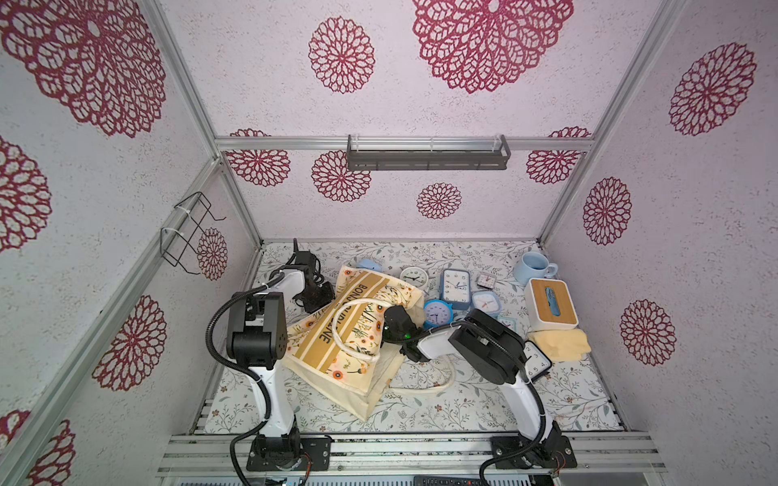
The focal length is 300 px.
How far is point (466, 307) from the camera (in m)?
1.013
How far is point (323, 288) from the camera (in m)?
0.925
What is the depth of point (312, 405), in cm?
83.1
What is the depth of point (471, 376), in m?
0.884
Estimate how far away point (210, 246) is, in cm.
95.8
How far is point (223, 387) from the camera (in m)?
0.865
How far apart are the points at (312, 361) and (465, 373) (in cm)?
44.3
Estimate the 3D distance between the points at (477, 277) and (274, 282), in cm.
74.1
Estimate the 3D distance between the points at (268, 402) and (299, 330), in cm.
27.9
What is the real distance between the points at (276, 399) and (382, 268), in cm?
64.0
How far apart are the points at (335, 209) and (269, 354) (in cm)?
72.4
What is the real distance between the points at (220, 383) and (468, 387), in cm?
72.0
